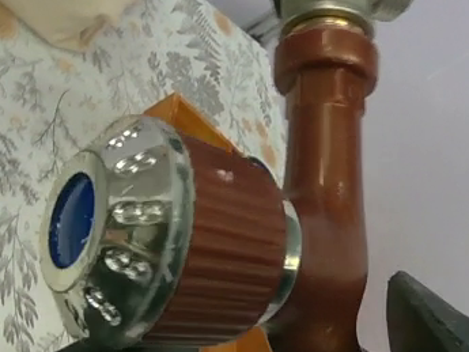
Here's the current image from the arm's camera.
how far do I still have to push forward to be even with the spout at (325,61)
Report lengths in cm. About 3.3 cm
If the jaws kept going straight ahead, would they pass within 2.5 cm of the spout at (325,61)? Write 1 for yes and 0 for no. 0
